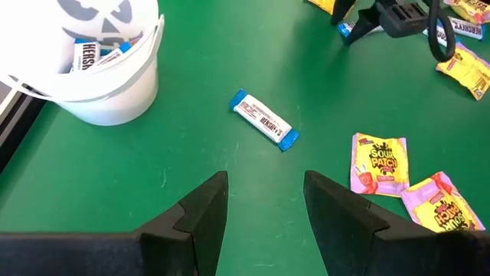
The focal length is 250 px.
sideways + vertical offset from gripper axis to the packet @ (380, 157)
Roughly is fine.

Aligning the claw with the packet @ (380, 157) in the gripper frame takes 6 inches to the right and 3 inches down.

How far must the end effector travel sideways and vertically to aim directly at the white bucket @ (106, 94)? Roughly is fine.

The offset is 5 inches to the left and 1 inch up.

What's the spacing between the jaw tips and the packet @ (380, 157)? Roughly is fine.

approx 10 inches

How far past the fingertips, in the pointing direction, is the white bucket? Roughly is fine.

Approx. 5 inches.

